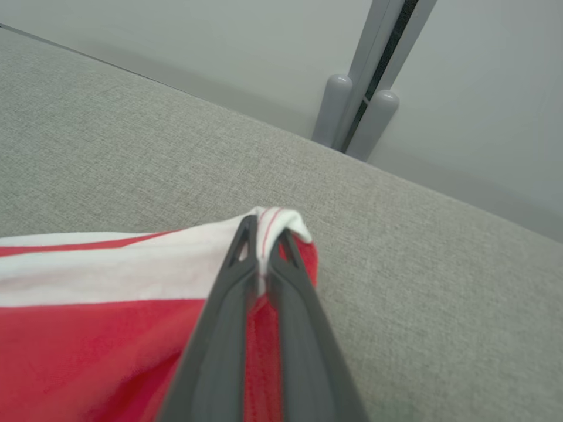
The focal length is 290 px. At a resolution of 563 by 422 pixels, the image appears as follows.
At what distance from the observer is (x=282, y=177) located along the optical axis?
0.672 ft

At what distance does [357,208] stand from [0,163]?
0.24 metres

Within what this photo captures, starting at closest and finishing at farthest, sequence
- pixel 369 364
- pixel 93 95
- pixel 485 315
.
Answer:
pixel 369 364 → pixel 485 315 → pixel 93 95

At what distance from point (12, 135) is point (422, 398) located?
30.0cm

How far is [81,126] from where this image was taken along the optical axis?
0.659 ft

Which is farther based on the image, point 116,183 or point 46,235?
point 116,183

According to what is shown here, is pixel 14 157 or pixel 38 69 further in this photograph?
pixel 38 69

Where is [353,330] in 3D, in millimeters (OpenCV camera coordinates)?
(38, 63, 154)

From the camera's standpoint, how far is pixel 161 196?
0.18 meters

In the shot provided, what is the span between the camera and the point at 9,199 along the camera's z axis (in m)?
0.16

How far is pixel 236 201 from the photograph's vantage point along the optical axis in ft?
0.61

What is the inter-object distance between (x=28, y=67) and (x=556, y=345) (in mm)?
437

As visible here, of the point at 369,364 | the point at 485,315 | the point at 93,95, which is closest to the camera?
the point at 369,364

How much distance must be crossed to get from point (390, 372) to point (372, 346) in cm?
1.4

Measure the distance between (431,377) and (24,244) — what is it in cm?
22.7

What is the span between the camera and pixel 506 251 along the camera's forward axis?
0.657ft

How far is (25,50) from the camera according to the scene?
241 mm

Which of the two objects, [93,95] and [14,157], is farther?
[93,95]

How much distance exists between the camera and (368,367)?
145 millimetres

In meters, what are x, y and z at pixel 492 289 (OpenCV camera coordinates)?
(0.131, 0.049, 0.183)

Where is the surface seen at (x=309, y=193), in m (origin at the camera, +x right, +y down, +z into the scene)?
(0.020, -0.012, 0.201)

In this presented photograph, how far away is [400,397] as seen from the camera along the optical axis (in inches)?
5.54

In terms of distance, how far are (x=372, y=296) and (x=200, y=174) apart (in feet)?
0.44
